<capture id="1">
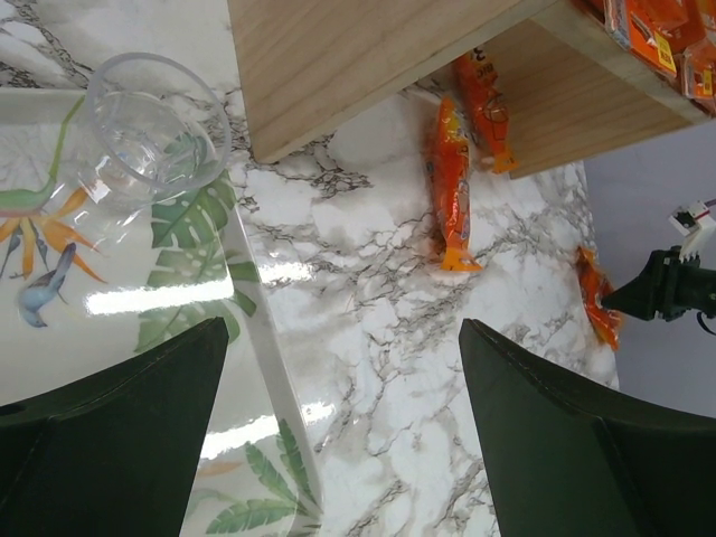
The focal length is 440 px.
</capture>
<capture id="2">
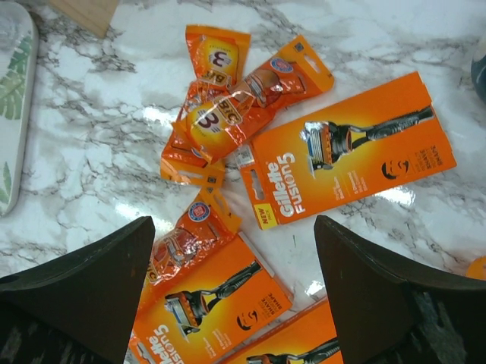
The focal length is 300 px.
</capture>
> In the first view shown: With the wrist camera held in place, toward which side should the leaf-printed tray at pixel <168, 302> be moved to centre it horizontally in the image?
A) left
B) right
B
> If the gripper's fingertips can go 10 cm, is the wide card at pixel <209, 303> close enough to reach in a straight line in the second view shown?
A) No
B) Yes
A
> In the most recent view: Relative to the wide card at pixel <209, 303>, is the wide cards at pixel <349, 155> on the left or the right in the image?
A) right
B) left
A
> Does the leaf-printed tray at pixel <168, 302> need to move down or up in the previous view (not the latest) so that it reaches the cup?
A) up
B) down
A
